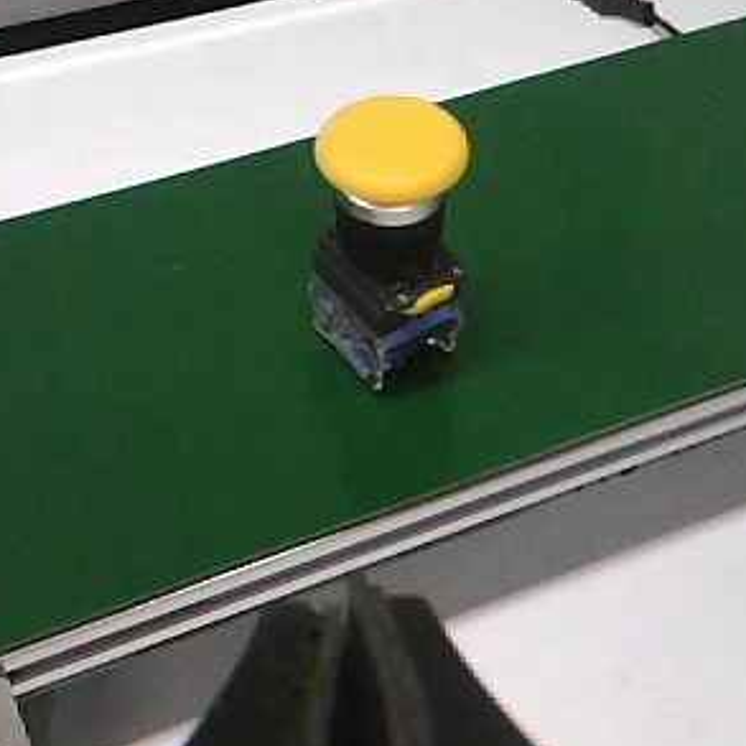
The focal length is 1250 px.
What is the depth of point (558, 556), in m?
0.396
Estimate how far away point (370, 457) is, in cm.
33.7
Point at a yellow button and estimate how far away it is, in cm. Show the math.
Location: (390, 148)
Endpoints: (316, 150), (469, 150)
Size in the image = 469 - 316 = 153 px
Physical size ≈ 3.6 cm
Depth = focal length × physical size / size in the image = 1250 × 3.6 / 153 = 29.4 cm
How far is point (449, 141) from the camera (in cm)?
29.5
